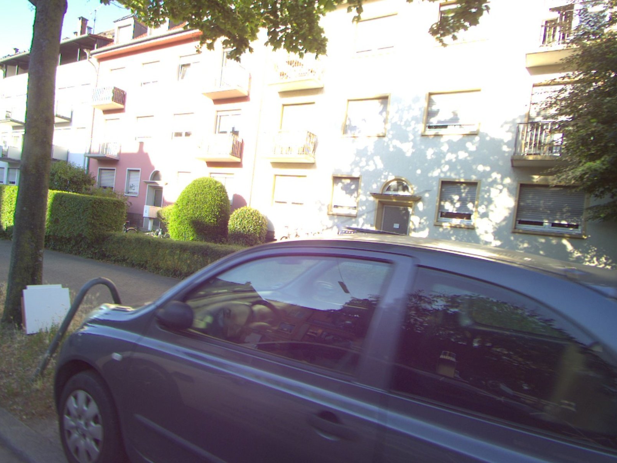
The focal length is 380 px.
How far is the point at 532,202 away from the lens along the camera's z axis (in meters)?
12.0

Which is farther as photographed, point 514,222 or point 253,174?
point 253,174

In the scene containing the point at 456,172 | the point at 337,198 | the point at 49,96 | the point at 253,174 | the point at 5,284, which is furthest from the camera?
the point at 253,174

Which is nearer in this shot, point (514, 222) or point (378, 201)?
point (514, 222)

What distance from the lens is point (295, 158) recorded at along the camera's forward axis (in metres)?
15.1

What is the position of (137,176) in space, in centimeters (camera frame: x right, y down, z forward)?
(-988, -306, 2165)

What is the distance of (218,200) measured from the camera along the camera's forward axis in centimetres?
1578

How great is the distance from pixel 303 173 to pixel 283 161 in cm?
97

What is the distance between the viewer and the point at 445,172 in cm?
1316

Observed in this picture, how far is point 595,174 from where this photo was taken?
22.9 feet

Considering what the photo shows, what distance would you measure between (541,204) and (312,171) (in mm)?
8091

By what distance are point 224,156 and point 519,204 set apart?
1167cm

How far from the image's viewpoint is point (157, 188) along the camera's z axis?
20.8m

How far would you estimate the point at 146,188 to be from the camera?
824 inches

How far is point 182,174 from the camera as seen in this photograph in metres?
19.7

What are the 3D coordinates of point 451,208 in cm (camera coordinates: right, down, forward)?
(486, -73, 1316)

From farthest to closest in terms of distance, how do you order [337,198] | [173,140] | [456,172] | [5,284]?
[173,140], [337,198], [456,172], [5,284]

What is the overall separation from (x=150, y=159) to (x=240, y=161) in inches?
257

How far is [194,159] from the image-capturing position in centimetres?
1806

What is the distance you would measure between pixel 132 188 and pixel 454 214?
1741 centimetres

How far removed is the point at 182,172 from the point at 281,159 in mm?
6748

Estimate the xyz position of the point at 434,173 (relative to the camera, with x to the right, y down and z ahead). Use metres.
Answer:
(4.34, -1.90, 13.30)
